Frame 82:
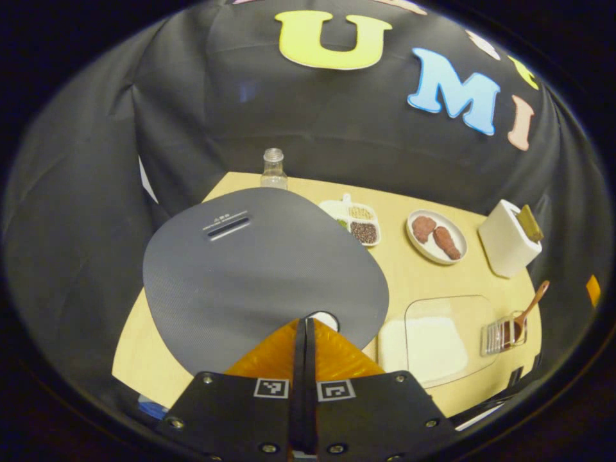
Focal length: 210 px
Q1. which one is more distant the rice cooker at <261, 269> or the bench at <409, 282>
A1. It's the bench.

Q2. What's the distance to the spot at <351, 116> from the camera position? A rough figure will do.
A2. Around 51 cm.

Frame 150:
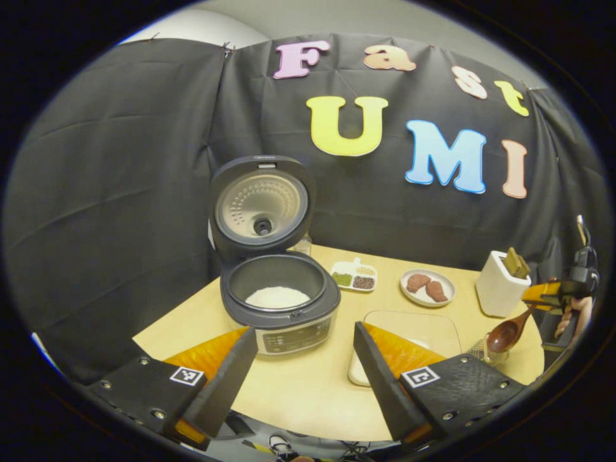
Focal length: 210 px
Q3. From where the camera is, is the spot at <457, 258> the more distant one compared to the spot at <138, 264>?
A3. yes

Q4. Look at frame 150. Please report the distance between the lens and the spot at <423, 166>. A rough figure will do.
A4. That's 70 cm.

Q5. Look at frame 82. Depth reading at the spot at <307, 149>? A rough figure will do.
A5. It's roughly 60 cm from the lens.

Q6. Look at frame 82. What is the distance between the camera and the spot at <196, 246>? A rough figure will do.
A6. 16 cm from the camera.

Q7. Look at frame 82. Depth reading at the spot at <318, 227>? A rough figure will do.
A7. Its depth is about 19 cm.

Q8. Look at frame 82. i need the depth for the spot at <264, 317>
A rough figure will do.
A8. The camera is 13 cm from the spot at <264, 317>.

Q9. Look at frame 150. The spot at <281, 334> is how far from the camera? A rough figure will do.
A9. The camera is 30 cm from the spot at <281, 334>.

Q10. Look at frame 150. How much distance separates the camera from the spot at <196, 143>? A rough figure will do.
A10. The spot at <196, 143> sits about 82 cm away.

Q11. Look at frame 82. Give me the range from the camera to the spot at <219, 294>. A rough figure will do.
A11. It's roughly 14 cm from the lens.

